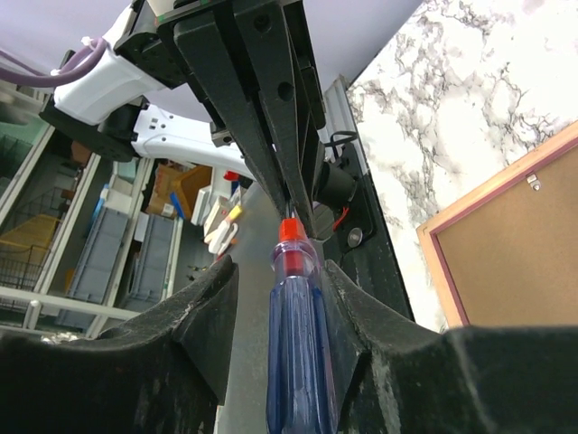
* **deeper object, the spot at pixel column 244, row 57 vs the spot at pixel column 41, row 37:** spot at pixel column 41, row 37
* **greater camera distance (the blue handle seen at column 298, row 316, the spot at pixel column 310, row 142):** spot at pixel column 310, row 142
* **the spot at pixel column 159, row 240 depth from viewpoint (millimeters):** 2327
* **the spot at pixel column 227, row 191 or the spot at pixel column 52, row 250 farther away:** spot at pixel column 227, row 191
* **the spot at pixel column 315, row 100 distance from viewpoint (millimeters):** 220
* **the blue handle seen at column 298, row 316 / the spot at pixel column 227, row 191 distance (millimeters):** 2293
